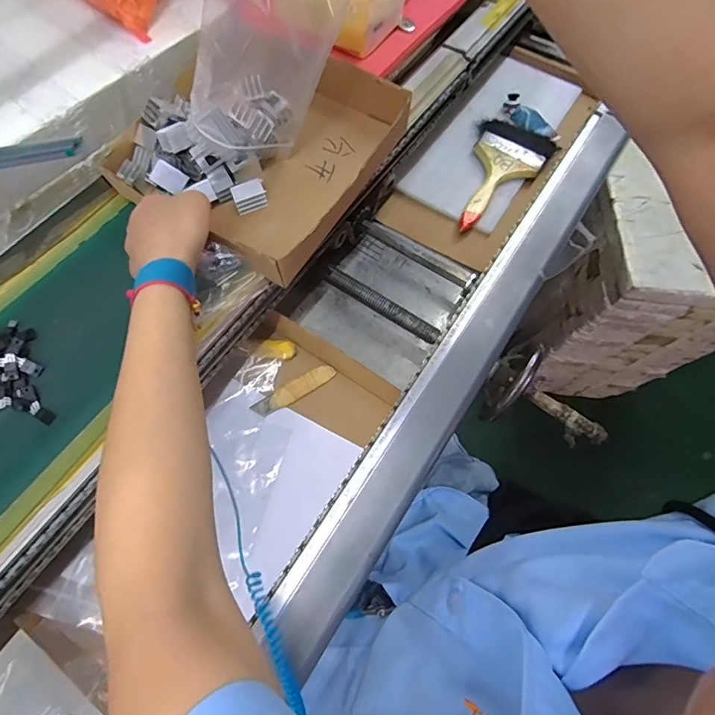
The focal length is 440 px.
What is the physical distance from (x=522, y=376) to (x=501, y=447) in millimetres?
905

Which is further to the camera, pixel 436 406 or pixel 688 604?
pixel 436 406

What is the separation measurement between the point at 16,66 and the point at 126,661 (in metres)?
0.56

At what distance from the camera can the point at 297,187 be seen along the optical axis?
43.8cm

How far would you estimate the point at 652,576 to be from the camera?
165mm

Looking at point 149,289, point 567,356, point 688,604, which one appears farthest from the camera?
point 567,356

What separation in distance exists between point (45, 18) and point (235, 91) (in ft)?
0.87

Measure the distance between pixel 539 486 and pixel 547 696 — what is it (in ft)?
3.93

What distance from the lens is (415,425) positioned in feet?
1.20

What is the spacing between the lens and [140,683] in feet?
0.58

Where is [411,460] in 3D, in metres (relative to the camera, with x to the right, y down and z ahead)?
(0.040, 0.081, 0.355)

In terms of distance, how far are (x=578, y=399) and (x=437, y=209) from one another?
0.88 metres

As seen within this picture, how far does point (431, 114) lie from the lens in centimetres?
54.9

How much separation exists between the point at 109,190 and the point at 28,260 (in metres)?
0.10

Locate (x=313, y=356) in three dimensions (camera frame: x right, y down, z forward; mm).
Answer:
(-53, -3, 502)

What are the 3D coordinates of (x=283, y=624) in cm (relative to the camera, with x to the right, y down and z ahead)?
(-5.1, 17.8, 29.6)

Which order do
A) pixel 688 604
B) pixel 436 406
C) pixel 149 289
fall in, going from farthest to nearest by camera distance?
pixel 436 406, pixel 149 289, pixel 688 604

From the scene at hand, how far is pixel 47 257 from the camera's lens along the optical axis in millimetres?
404

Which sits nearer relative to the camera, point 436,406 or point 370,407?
point 436,406

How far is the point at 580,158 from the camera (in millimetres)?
494

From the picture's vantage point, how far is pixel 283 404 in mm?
475

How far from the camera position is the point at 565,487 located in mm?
1247
